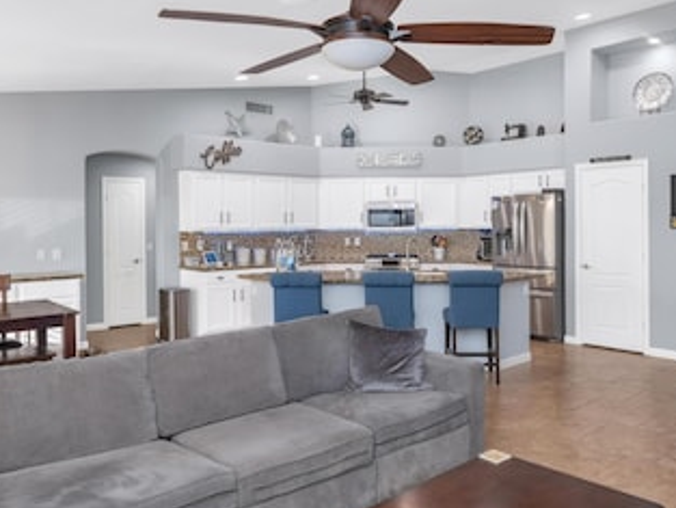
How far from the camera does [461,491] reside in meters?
2.40

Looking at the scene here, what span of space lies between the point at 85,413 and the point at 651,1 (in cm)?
620

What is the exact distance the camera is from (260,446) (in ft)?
9.06

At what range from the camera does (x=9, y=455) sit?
8.39 feet

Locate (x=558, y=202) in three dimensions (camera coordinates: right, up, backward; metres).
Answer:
(2.58, 0.60, -7.34)

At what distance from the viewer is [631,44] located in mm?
6753

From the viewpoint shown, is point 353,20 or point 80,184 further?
point 80,184

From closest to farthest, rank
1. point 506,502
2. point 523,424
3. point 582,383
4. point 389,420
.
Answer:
point 506,502
point 389,420
point 523,424
point 582,383

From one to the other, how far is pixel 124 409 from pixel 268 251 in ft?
19.6

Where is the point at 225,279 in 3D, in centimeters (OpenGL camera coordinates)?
(-132, -31, -764)

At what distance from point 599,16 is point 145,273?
6.92m

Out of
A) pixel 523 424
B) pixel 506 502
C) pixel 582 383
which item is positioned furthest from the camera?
pixel 582 383

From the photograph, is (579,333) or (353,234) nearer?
(579,333)

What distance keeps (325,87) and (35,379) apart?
7.48 metres

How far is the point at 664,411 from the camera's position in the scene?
15.2 feet

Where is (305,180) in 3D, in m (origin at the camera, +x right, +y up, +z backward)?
(-0.44, 1.02, -8.90)

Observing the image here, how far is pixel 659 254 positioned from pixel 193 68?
17.6ft

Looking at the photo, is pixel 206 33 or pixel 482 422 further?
pixel 206 33

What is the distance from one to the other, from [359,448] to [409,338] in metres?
0.94

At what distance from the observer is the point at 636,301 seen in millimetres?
6648

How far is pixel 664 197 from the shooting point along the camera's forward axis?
633 centimetres

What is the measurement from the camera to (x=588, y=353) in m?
6.69

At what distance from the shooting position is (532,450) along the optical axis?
3879mm
